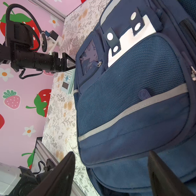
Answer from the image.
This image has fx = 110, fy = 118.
lateral/vertical alignment correction for the bag near (143, 101)
(Unit: centimetres) Digits only. Count right and up as positive.
Answer:
(4.1, 1.9)
Along the approach axis only, how far from the fingertips to the bag near (143, 101), in centimetres? Digits only.
Answer:
5.7
